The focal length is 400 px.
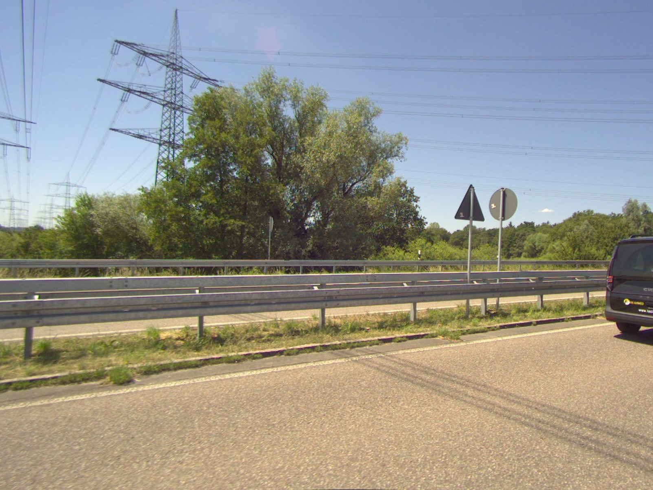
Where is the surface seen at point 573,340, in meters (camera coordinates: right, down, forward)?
(4.08, 1.51, 6.36)

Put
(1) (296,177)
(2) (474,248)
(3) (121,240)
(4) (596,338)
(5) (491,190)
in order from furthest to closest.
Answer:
(2) (474,248) > (3) (121,240) > (1) (296,177) > (5) (491,190) > (4) (596,338)

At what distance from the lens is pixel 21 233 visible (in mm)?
33957

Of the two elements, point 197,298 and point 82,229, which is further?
point 82,229

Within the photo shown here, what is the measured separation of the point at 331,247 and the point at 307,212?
6.22 m

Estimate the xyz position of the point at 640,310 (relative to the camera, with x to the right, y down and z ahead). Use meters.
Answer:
(4.14, 0.84, 5.01)

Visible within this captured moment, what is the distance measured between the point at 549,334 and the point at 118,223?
3558cm

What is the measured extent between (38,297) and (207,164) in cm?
2261

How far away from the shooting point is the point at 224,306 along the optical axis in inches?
235

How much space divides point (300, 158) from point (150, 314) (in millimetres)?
24458

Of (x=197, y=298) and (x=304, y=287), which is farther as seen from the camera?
(x=304, y=287)

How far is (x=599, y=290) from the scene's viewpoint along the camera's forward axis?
5.54 metres

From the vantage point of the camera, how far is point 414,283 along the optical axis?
8.04m

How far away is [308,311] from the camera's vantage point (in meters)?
7.81

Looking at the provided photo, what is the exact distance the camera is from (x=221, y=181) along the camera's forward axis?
2899cm

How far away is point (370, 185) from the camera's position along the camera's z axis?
109ft

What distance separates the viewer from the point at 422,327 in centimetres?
698

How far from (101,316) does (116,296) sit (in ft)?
0.95

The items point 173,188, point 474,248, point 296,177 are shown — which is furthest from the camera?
point 474,248

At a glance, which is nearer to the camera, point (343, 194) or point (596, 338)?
point (596, 338)

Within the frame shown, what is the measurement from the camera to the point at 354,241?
34.2m

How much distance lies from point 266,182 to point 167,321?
20285 millimetres

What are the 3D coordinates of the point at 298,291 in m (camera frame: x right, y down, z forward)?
(-0.44, 0.71, 6.41)
